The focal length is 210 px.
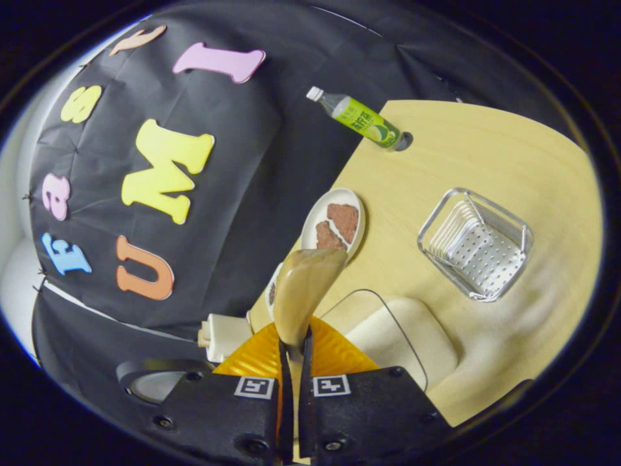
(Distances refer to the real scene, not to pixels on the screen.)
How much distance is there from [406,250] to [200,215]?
0.623 m

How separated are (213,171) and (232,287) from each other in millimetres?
524

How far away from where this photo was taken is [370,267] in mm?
347

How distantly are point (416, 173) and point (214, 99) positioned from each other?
23.12 inches

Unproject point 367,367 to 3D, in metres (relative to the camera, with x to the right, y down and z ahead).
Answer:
(0.029, 0.072, 0.076)

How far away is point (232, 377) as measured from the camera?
5.9 centimetres

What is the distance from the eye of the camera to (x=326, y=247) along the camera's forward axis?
456mm

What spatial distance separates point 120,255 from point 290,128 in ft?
2.863

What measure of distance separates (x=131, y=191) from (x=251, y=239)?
50.7cm

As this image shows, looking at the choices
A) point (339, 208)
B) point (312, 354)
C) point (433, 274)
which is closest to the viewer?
point (312, 354)

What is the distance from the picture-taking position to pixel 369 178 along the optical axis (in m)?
0.418

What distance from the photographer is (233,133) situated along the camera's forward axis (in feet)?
1.697

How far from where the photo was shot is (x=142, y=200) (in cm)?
54.0

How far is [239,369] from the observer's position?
7.3 cm

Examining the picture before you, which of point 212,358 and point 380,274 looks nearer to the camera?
point 380,274

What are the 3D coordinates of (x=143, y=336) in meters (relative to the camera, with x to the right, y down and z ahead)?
(-0.860, 0.618, 0.670)

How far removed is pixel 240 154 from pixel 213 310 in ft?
2.517

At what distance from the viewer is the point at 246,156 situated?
0.564 m

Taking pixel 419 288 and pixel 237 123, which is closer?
pixel 419 288

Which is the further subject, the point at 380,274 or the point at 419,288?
the point at 380,274

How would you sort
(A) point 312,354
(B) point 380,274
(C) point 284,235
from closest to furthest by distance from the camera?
1. (A) point 312,354
2. (B) point 380,274
3. (C) point 284,235

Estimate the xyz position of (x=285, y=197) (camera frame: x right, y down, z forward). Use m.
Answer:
(-0.080, -0.133, 0.659)

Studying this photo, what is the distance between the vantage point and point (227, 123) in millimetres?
497
